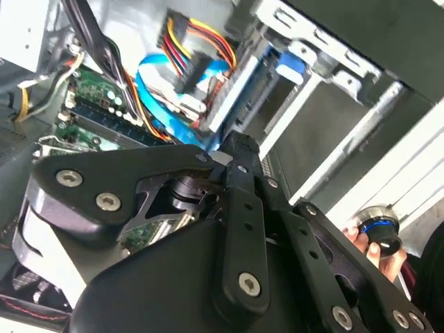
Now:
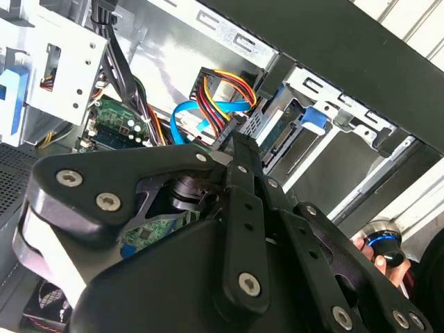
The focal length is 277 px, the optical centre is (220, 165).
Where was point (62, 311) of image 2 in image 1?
[37, 292]
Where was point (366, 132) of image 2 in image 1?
[349, 81]
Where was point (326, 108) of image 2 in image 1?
[303, 51]
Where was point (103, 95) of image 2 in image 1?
[81, 64]
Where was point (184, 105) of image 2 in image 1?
[153, 58]
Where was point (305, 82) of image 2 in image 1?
[276, 14]
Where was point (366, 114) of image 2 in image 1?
[346, 55]
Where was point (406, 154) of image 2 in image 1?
[393, 105]
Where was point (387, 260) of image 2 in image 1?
[382, 247]
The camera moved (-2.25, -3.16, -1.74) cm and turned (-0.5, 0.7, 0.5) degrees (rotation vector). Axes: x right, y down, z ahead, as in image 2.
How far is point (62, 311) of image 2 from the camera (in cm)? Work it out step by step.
Same point in image 1: (37, 292)
Lens distortion: small
Without the rotation = (37, 292) rotated by (0.5, -0.7, -0.5) degrees = (34, 292)
Parallax in x = 34 - 62 = -28 px
Pixels from centre = 34 - 220 = -186 px
Depth = (focal length × move right - pixels from centre × move ahead) / parallax = (277 × (-2.25) - (-186) × (-1.74)) / (-28) = (-623.25 - 323.64) / (-28) = -946.89 / (-28) = 33.8 cm
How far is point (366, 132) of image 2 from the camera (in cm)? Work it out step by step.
Same point in image 1: (349, 81)
Lens distortion: small
Without the rotation = (349, 81) rotated by (0.5, -0.7, -0.5) degrees = (345, 78)
Parallax in y = 78 - 132 = -54 px
Pixels from centre = 78 - 165 = -87 px
Depth = (focal length × move down - pixels from centre × move ahead) / parallax = (277 × (-3.16) - (-87) × (-1.74)) / (-54) = (-875.32 - 151.38) / (-54) = -1026.7 / (-54) = 19.0 cm
